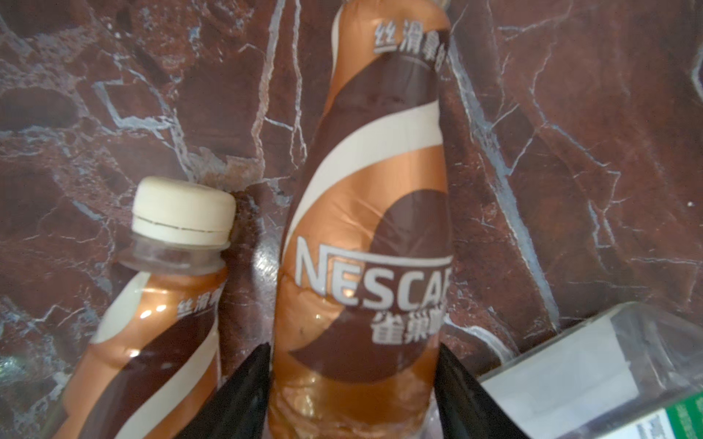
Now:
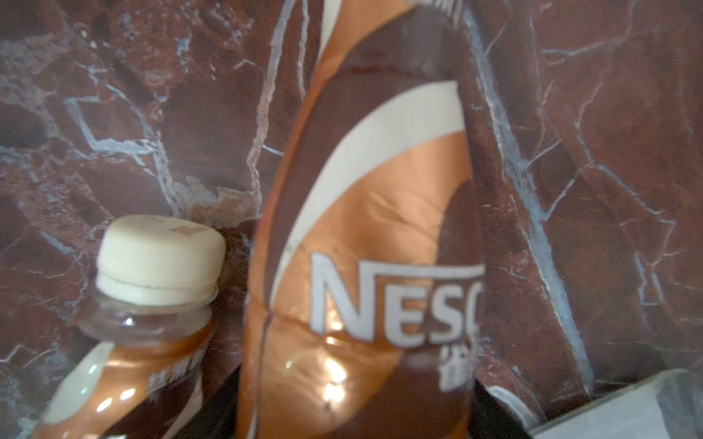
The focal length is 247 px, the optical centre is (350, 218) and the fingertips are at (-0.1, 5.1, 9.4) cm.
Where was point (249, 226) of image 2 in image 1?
[255, 190]
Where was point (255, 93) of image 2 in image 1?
[257, 73]
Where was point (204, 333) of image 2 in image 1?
[220, 275]
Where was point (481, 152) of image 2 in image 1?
[452, 117]
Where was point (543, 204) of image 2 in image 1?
[506, 161]
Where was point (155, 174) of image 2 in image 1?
[172, 146]
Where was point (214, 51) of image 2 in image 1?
[221, 37]
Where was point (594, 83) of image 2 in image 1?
[544, 54]
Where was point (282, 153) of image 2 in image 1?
[282, 124]
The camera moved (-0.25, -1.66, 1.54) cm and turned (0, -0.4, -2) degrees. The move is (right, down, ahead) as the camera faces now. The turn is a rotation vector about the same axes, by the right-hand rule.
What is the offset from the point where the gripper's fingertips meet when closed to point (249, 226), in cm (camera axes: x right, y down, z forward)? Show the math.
Same point in image 1: (255, 190)
Lens distortion: small
With the camera's turn undone = (255, 190) rotated by (0, 0.4, 2) degrees = (258, 187)
Parallax in y = 187 - 226 = -39 px
Pixels from centre = 187 - 218 = -31 px
Depth = (focal length * move down - pixels from centre * move ahead) / parallax = (247 * (-1.66) - (-31) * 1.54) / (-39) = (-410.02 - (-47.74)) / (-39) = -362.28 / (-39) = 9.3 cm
Right of the camera = (x - centre x) * depth / focal length = (249 - 350) * 9.3 / 247 = -3.8 cm
Down from the camera = (y - centre y) * depth / focal length = (226 - 218) * 9.3 / 247 = 0.3 cm
From the fingertips = (right, down, depth) - fingertips = (-3.8, 0.3, 9.3) - (-0.1, 5.1, 9.4) = (-3.7, -4.8, -0.1) cm
If I closed now, would that point be between the fingertips? no
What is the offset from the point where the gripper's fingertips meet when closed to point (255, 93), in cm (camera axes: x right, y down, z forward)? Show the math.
Same point in image 1: (257, 73)
Lens distortion: small, but non-square pixels can throw off triangulation
Estimated depth ~ 8.8 cm
Right of the camera ~ -3.4 cm
Down from the camera ~ -4.2 cm
From the fingertips = (right, down, depth) - fingertips = (-3.4, -4.2, 8.8) - (-0.1, 5.1, 9.4) = (-3.3, -9.3, -0.6) cm
If I closed now, would that point be between the fingertips? no
